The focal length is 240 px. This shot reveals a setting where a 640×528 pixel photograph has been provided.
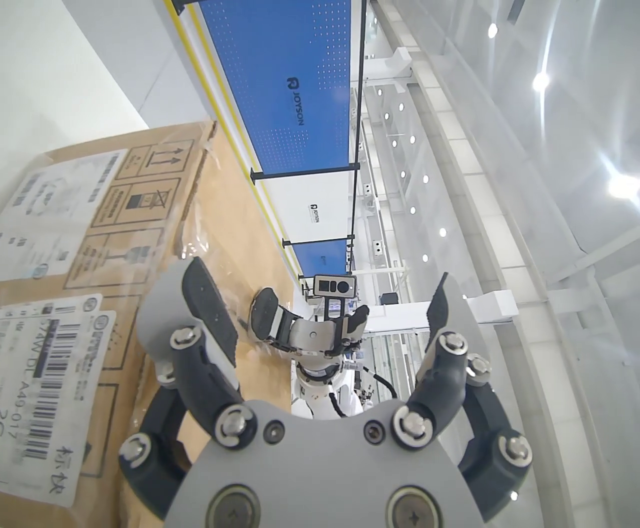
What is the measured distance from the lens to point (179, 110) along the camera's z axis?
1.376 metres

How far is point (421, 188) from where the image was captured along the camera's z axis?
893.0cm

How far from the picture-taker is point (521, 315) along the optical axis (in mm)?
6014

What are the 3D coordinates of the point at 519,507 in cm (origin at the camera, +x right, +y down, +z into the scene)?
(457.3, 580.2, 492.5)

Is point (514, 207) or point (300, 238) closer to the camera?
point (300, 238)

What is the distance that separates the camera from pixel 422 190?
8.873 m

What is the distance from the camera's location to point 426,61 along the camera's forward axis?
9.103 meters

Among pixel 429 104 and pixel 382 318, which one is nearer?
pixel 382 318

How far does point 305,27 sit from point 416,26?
38.964 feet

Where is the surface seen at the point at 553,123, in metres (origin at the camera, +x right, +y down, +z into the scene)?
(6.134, -3.812, 5.921)

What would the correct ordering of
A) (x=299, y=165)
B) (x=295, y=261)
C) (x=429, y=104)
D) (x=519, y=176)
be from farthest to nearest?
1. (x=429, y=104)
2. (x=519, y=176)
3. (x=295, y=261)
4. (x=299, y=165)

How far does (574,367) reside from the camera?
5.544 m

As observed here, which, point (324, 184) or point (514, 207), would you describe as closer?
point (324, 184)

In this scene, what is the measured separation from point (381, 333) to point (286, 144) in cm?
599.4

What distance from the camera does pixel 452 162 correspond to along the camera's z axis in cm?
803.0

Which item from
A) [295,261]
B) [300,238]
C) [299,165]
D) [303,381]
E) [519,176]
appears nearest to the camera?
[303,381]

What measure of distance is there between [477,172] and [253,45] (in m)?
8.022

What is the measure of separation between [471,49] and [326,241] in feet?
32.495

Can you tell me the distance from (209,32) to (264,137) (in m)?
0.787

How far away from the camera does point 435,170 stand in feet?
28.406

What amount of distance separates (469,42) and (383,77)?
125.36 inches

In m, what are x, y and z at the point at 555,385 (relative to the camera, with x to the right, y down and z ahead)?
(5.659, 3.006, 5.454)

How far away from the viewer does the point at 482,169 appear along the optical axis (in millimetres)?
7459
